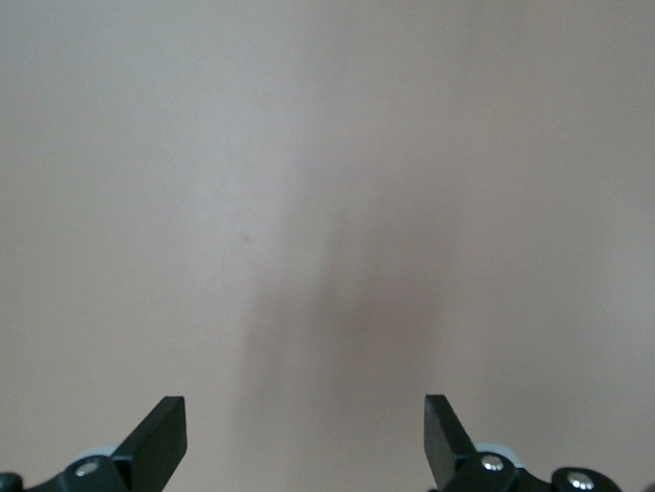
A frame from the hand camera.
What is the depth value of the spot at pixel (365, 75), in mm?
Looks like 301 mm.
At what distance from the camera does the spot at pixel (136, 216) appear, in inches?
I'd say 11.7 in.
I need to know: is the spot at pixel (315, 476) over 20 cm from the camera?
Yes
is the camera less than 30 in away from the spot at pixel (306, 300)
Yes
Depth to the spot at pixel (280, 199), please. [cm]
I'd estimate 30.7 cm.
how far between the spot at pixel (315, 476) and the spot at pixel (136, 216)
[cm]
It's about 24.4 cm.
